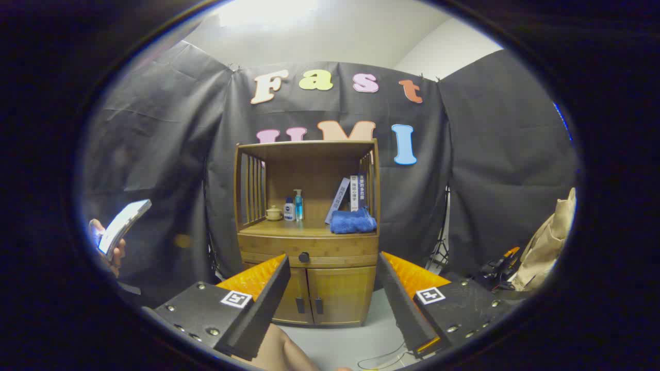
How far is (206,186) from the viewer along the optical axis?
2.605 ft

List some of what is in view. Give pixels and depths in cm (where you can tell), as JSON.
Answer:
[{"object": "dark round knob", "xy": [303, 256], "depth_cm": 54.3}, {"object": "small pot", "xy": [274, 212], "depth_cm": 83.9}, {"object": "blue folded towel", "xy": [352, 221], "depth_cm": 60.2}, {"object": "tan bag", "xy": [546, 241]}, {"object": "phone", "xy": [121, 227]}, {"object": "wooden cabinet", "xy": [310, 232], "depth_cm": 63.1}]

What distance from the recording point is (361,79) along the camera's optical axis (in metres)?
0.936

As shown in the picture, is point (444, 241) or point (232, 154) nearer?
point (232, 154)

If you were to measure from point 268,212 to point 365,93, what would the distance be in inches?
41.81

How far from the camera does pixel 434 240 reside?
3.519 feet

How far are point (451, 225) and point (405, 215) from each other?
448 millimetres

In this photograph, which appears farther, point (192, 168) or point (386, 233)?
point (386, 233)

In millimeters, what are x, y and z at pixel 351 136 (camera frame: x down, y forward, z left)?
(-385, 965, -106)

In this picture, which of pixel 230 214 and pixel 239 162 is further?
pixel 230 214

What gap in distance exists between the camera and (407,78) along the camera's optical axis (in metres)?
0.964

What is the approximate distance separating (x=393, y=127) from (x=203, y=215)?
1330 millimetres

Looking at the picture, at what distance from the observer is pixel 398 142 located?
0.986m

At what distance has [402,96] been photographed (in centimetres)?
97.2

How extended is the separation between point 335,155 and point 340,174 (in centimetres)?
15.7

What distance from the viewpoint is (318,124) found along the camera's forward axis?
3.053 ft

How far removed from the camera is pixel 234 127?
0.849m

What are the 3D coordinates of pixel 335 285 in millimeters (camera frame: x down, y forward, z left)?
(431, 587, -6)
